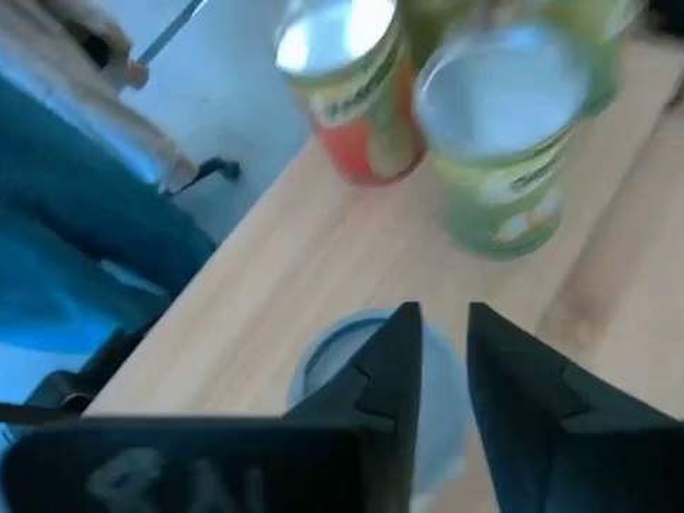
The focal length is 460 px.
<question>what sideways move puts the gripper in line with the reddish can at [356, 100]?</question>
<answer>Left: 3.1 cm</answer>
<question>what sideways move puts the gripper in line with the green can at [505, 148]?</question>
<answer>Right: 3.0 cm</answer>
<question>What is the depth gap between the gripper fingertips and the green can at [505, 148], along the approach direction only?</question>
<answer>Roughly 8.3 cm</answer>
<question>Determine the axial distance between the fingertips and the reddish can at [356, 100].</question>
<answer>Roughly 15.0 cm</answer>
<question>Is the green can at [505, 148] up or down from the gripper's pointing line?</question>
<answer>Up</answer>
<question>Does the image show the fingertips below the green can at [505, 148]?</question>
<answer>Yes</answer>
